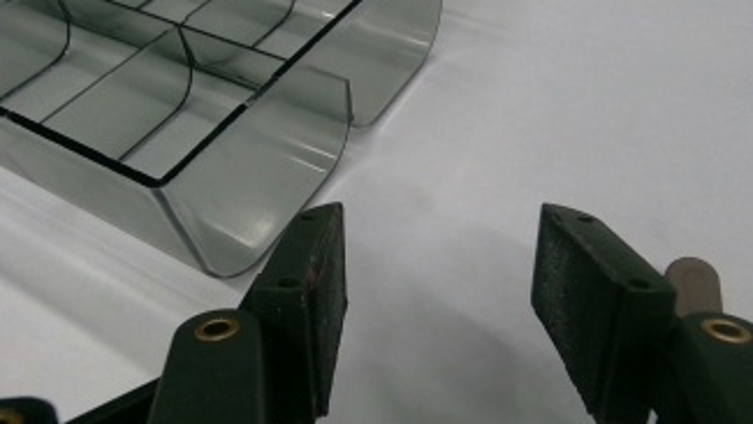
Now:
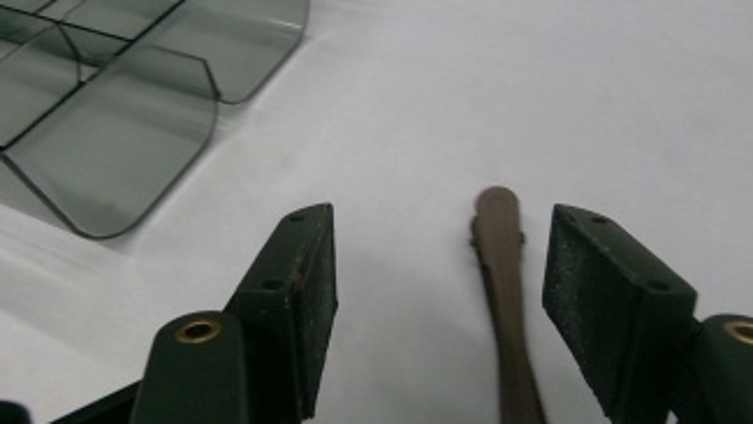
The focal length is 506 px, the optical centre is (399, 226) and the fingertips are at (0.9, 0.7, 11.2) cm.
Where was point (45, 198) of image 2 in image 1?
[186, 237]
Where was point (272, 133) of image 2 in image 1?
[405, 164]
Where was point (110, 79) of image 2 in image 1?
[266, 104]
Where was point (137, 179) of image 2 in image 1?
[270, 212]
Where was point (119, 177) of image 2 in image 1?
[254, 210]
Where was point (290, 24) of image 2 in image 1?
[422, 43]
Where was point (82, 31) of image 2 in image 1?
[204, 36]
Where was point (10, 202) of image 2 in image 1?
[130, 228]
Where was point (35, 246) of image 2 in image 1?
[147, 276]
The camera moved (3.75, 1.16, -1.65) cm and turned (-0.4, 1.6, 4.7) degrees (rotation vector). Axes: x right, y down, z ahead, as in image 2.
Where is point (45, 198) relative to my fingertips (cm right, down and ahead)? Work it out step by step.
In image 1: (186, 237)
Lens distortion: small
With the camera's turn undone = (186, 237) rotated by (0.4, -1.6, -4.7) degrees = (171, 252)
Disparity in x = 171 - 45 = 126 px
Pixels from centre = 171 - 399 = -228 px
Depth = (focal length × move right - pixels from centre × move ahead) / disparity = (506 × 3.75 - (-228) × (-1.65)) / 126 = (1897.5 - 376.2) / 126 = 1521.3 / 126 = 12.1 cm
Right of the camera = (x - centre x) × depth / focal length = (45 - 399) × 12.1 / 506 = -8.5 cm
Down from the camera = (y - centre y) × depth / focal length = (198 - 226) × 12.1 / 506 = -0.7 cm
From the fingertips = (right, down, depth) - fingertips = (-8.5, -0.7, 12.1) - (0.9, 0.7, 11.2) = (-9.4, -1.4, 0.9) cm
Would closing now pinch that exact spot? no
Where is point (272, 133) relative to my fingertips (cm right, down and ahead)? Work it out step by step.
In image 1: (405, 164)
Lens distortion: small
With the camera's turn undone = (405, 164) rotated by (0.4, -1.6, -4.7) degrees = (386, 161)
Disparity in x = 386 - 272 = 114 px
Pixels from centre = 386 - 399 = -13 px
Depth = (focal length × move right - pixels from centre × move ahead) / disparity = (506 × 3.75 - (-13) × (-1.65)) / 114 = (1897.5 - 21.45) / 114 = 1876.05 / 114 = 16.5 cm
Right of the camera = (x - centre x) × depth / focal length = (272 - 399) × 16.5 / 506 = -4.1 cm
Down from the camera = (y - centre y) × depth / focal length = (133 - 226) × 16.5 / 506 = -3.0 cm
From the fingertips = (right, down, depth) - fingertips = (-4.1, -3.0, 16.5) - (0.9, 0.7, 11.2) = (-5.0, -3.7, 5.3) cm
Would closing now pinch that exact spot? no
